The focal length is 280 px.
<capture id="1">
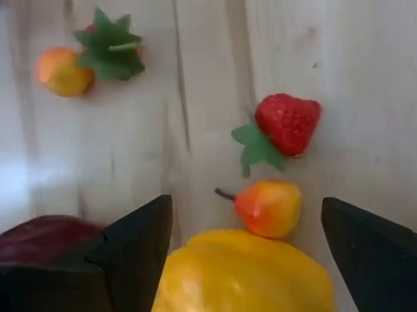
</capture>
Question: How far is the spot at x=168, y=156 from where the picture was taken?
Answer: About 6.9 in from the camera.

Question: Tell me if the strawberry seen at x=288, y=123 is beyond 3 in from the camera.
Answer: yes

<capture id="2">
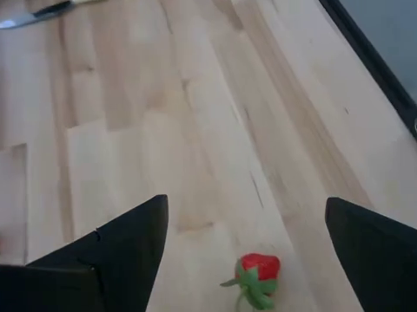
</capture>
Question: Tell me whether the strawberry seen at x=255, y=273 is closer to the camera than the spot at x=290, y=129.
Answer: yes

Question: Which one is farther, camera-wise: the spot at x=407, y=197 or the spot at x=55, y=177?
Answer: the spot at x=55, y=177

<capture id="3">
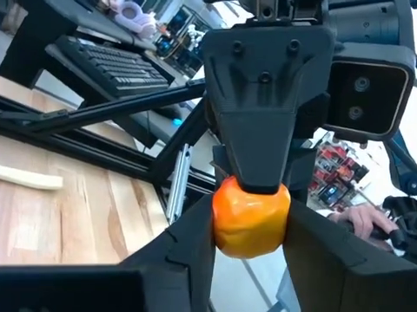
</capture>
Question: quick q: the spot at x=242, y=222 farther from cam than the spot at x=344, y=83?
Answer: no

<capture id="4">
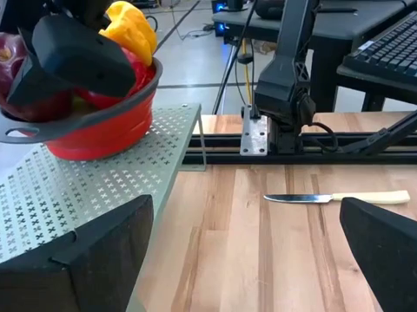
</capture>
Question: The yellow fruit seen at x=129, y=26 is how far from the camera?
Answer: 13.1 in.

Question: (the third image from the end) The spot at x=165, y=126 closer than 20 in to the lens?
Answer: yes

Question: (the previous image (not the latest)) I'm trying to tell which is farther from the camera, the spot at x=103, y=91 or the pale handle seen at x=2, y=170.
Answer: That would be the spot at x=103, y=91.

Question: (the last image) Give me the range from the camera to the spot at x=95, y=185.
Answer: Maybe 12.6 in.

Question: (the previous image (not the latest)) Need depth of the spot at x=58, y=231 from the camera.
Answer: I'd estimate 12.7 in.

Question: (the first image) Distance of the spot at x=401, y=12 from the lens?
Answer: Maybe 5.4 in.

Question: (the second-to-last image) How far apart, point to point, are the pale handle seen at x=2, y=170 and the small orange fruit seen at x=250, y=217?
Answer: Somewhere around 13.8 in.

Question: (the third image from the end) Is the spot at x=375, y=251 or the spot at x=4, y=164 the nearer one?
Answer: The spot at x=375, y=251, it seems.

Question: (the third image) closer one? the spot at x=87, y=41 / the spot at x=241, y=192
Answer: The spot at x=241, y=192 is closer to the camera.

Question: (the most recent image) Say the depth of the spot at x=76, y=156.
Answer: Somewhere near 13.4 in.

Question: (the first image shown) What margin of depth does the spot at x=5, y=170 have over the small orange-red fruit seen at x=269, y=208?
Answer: Around 3.6 in deeper.

